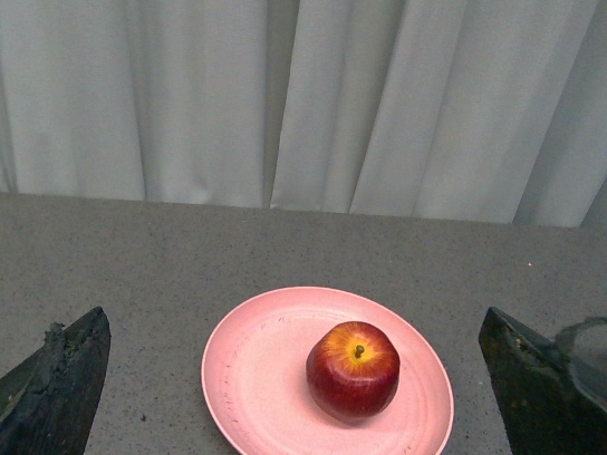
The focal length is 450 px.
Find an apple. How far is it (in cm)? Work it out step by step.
Location: (353, 369)
Endpoints: (320, 405), (387, 338)
Apparent span = √((387 − 320)² + (405 − 338)²) = 95 px
Physical span ≈ 8.0 cm
Distance = focal length × physical span / apparent span = 450 × 8.0 / 95 = 37.9 cm
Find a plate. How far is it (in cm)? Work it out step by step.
Location: (262, 378)
Endpoints: (206, 343), (448, 440)
Apparent span = √((448 − 206)² + (440 − 343)²) = 261 px
Physical span ≈ 22.2 cm
Distance = focal length × physical span / apparent span = 450 × 22.2 / 261 = 38.3 cm
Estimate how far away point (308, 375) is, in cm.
38.0
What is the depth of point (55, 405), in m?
0.075
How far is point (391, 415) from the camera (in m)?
0.397
